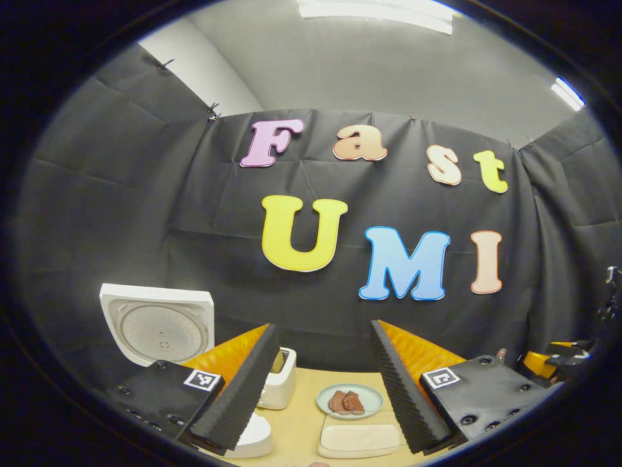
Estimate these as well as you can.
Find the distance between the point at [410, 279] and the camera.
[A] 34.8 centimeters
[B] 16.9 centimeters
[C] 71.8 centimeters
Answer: C
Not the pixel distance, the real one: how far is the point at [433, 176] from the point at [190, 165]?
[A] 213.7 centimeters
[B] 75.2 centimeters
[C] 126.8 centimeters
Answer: C
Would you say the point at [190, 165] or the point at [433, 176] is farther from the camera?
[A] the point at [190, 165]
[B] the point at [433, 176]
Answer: A
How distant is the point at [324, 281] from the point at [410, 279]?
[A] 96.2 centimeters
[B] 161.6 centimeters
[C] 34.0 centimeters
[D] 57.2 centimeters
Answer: C
